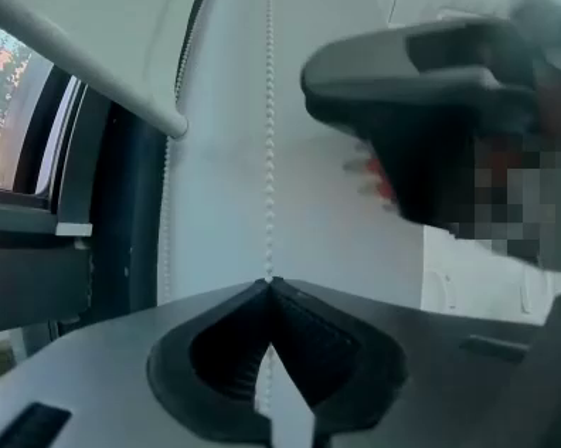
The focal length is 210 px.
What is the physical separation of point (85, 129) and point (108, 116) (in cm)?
3.2

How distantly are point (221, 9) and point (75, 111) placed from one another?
0.214 m

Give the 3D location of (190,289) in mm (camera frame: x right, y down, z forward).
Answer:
(-77, 60, 180)

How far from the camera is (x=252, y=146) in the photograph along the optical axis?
0.554ft

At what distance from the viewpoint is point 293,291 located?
101mm

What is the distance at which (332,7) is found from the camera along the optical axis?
156 millimetres

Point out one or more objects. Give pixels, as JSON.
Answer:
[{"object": "bead chain", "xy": [271, 104]}]

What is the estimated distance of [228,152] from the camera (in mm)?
172

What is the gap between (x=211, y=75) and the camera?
176 millimetres

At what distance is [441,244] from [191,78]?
1.870 m

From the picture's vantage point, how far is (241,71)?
0.172 metres

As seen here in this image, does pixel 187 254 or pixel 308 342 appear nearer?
pixel 308 342

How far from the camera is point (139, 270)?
15.7cm

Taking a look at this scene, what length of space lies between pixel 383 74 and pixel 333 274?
0.136m

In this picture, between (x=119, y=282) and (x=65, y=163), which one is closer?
(x=65, y=163)

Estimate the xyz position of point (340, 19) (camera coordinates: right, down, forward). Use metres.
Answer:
(0.068, -0.206, 0.155)

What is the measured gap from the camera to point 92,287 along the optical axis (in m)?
0.156

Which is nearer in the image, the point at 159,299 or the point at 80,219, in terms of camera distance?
the point at 80,219
